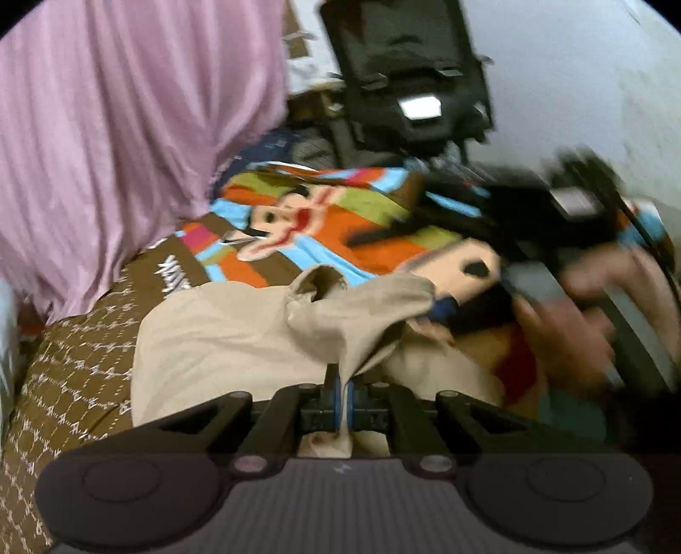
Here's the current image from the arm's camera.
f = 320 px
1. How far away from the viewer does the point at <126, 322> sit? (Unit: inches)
24.5 inches
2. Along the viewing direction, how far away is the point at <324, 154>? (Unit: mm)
1202 millimeters
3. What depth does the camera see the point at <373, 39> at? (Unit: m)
0.725 meters
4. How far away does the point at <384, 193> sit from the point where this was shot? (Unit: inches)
24.5 inches
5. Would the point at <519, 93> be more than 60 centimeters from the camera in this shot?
Yes
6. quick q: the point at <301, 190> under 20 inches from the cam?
No
